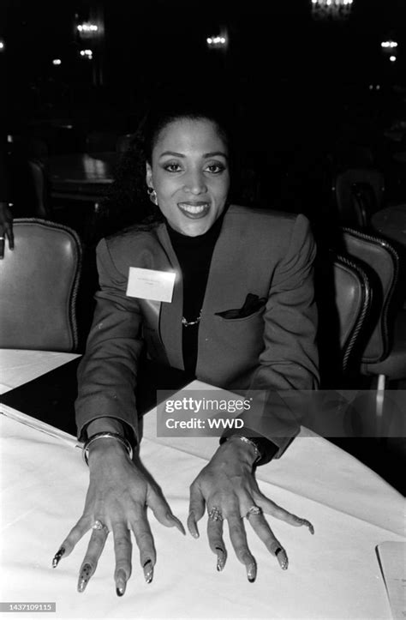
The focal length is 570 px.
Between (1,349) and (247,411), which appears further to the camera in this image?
(1,349)

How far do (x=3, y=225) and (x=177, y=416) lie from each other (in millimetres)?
1018

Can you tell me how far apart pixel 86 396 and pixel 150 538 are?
0.40m

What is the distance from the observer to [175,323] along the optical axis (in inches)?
56.9

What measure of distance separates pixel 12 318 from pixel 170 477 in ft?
3.41

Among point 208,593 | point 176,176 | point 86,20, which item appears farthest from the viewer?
point 86,20

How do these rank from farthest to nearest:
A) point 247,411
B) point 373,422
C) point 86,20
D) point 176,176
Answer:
point 86,20, point 373,422, point 176,176, point 247,411

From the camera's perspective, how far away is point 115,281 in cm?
146

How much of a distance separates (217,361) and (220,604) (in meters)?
0.75

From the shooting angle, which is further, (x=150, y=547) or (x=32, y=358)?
(x=32, y=358)

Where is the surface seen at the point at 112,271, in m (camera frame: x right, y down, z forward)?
(-0.23, -0.10, 1.46)

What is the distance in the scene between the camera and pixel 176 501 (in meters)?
0.93

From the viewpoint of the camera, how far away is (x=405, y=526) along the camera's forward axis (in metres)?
0.87

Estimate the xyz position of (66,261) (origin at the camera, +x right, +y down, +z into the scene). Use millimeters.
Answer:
(-430, -151, 1791)

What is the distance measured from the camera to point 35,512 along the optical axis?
0.90m

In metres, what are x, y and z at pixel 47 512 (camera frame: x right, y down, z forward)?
(-0.25, 0.32, 0.90)

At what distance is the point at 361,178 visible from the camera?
14.1 ft

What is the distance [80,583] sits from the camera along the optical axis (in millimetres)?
771

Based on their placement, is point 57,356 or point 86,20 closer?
point 57,356

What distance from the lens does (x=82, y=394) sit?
3.89ft

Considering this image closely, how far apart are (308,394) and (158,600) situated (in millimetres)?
632

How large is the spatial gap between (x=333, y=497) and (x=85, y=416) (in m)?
0.49

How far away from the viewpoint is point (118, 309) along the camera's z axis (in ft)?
4.68
